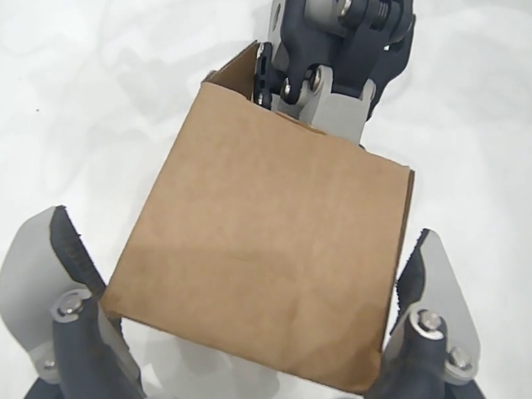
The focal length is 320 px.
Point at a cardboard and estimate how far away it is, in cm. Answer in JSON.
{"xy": [264, 246], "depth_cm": 9.8}
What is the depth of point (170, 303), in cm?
8.8
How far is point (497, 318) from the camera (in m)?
0.19
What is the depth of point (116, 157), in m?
0.19
